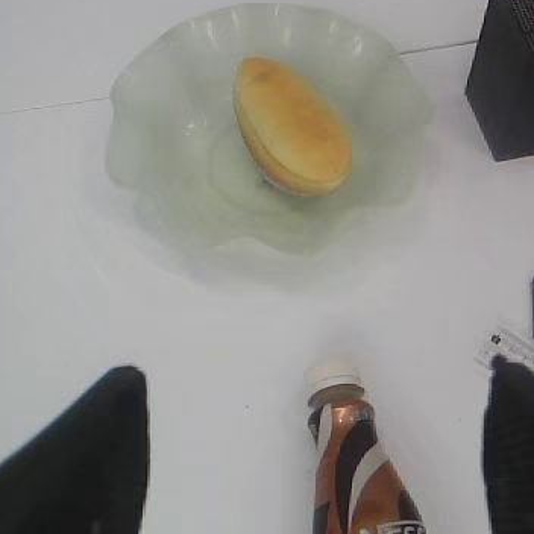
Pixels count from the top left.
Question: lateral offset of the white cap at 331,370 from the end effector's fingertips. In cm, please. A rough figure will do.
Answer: Something like 1 cm right.

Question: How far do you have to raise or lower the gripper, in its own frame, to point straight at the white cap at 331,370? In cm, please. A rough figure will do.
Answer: Shift 16 cm down.

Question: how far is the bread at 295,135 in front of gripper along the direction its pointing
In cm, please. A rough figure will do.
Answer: 37 cm along the approach axis.

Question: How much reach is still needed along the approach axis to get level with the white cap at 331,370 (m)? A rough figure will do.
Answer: 0.26 m more.

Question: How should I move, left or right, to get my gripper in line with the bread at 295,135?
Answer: Left, I think.

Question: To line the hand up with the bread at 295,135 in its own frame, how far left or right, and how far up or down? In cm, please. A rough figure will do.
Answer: Shift 1 cm left and 5 cm down.

